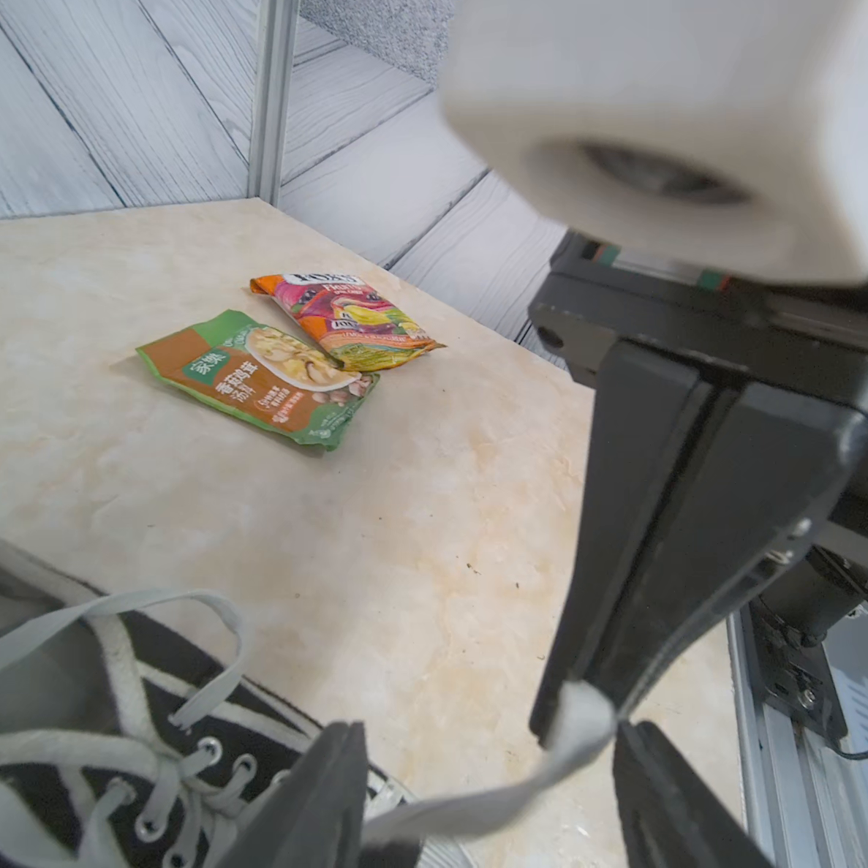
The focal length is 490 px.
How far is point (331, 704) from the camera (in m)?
0.235
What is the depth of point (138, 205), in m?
0.561
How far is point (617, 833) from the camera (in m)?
0.243
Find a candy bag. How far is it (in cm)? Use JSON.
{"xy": [360, 327], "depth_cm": 45.5}
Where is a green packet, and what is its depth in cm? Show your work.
Position in the image: (262, 376)
Opposite edges: (173, 334), (351, 416)
Size in the image = √((351 - 173)² + (416 - 334)²) = 196 px
Physical size ≈ 14.2 cm
Depth = focal length · physical size / size in the image = 490 · 14.2 / 196 = 35.5 cm
